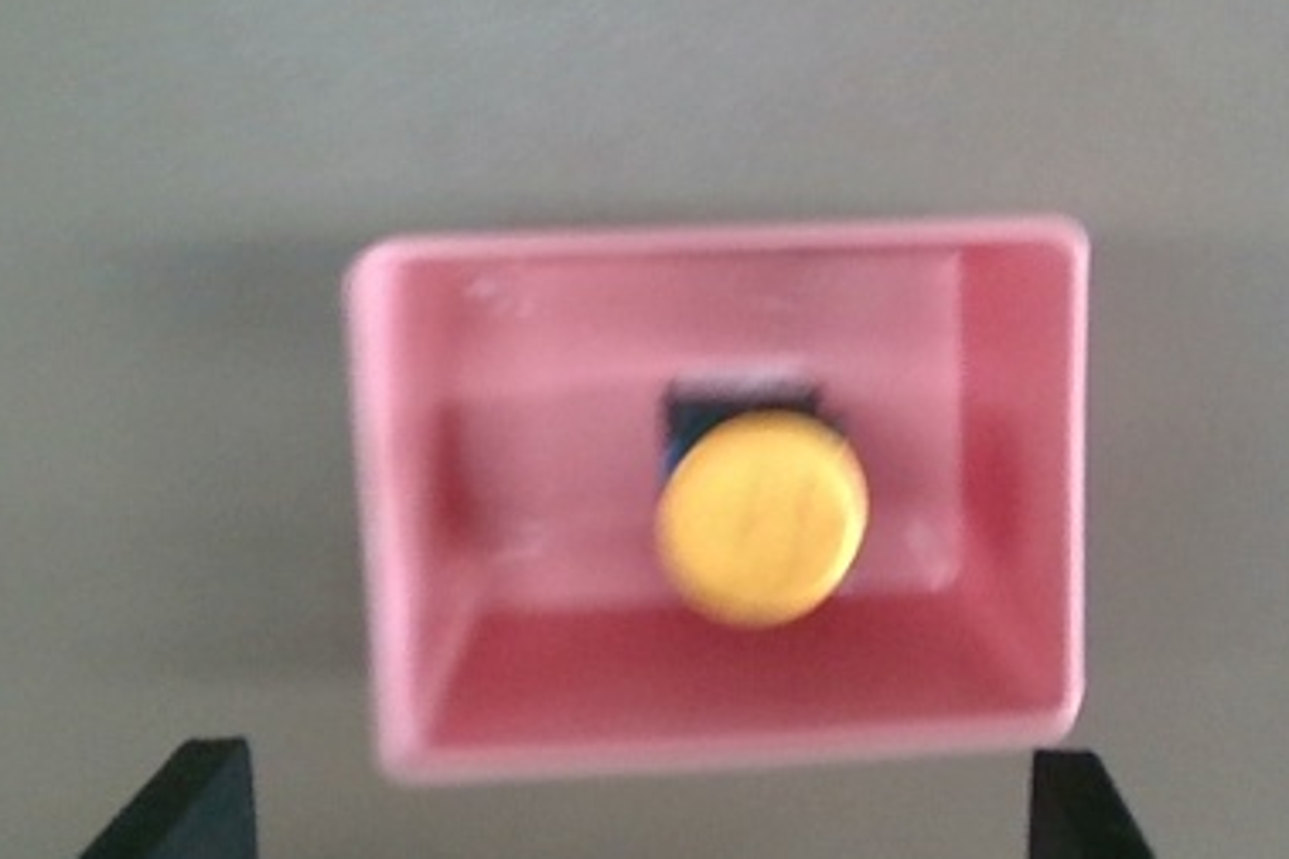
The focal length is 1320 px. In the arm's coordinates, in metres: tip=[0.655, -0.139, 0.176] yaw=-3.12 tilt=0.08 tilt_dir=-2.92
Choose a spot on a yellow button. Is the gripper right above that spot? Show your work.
Yellow button: at (768, 502)
Where the gripper would land: (641, 470)
Error right in the picture ≈ 0.024 m
Error up in the picture ≈ 0.010 m (measured parallel to the ground, though from here the point appears below the landing spot)
Picture right, in the arm's axes = (cos(yaw), sin(yaw)) = (cos(-3.12), sin(-3.12)) = (-1.000, -0.022)
Picture up, in the arm's axes = (-sin(yaw), cos(yaw)) = (0.022, -1.000)
Move = error right × picture right + error up × picture up = 0.024 × (-1.000, -0.022) + 0.010 × (0.022, -1.000) = (-0.024, -0.011) m
Goal = tip + move = (0.655, -0.139) + (-0.024, -0.011) = (0.631, -0.150) m
Length of the move = √((-0.024)² + (-0.011)²) = 0.026 m
Lined up (within 0.02 m)? 0.026 ≥ 0.02, so no
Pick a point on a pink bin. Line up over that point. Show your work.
Pink bin: at (540, 645)
Where the gripper would land: (641, 470)
Error right in the picture ≈ -0.025 m
Error up in the picture ≈ -0.038 m
Picture right, in the arm's axes = (cos(yaw), sin(yaw)) = (cos(-3.12), sin(-3.12)) = (-1.000, -0.022)
Picture up, in the arm's axes = (-sin(yaw), cos(yaw)) = (0.022, -1.000)
Move = error right × picture right + error up × picture up = -0.025 × (-1.000, -0.022) + (-0.038) × (0.022, -1.000) = (0.024, 0.039) m
Goal = tip + move = (0.655, -0.139) + (0.024, 0.039) = (0.679, -0.100) m
Length of the move = √(0.024² + 0.039²) = 0.046 m
Already lined up (within 0.02 m)? 0.046 ≥ 0.02, so no
